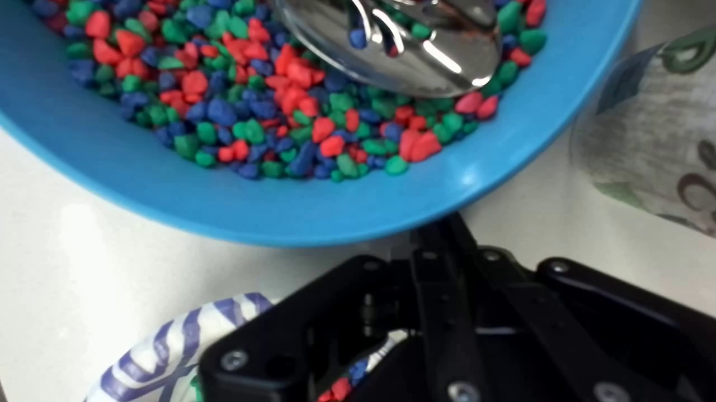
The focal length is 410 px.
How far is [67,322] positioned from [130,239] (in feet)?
0.141

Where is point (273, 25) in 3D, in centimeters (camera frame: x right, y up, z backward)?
(-2.7, 5.5, -12.8)

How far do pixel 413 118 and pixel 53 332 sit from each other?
162mm

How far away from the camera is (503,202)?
0.176 m

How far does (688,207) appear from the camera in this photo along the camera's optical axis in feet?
0.399

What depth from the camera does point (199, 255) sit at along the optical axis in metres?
0.164

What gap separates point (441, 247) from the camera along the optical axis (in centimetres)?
13.8

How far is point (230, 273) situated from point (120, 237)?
4.4cm

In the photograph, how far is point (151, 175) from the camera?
10.4 centimetres

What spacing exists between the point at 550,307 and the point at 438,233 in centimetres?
5.8

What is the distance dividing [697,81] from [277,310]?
0.428ft

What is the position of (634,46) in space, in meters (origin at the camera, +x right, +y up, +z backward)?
(0.114, 0.065, -0.171)

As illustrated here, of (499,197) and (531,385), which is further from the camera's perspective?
(499,197)

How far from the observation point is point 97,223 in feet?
0.517

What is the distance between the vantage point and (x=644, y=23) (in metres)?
0.170

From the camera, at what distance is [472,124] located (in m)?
0.121

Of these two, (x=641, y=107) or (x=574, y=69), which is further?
(x=641, y=107)

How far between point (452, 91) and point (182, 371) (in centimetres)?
13.2

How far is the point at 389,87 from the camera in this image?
0.391ft

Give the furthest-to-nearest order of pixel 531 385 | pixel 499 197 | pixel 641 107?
pixel 499 197
pixel 641 107
pixel 531 385

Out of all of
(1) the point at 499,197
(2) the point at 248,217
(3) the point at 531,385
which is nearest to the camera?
(3) the point at 531,385

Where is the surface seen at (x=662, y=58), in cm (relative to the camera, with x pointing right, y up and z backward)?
(10.0, 4.8, -13.7)
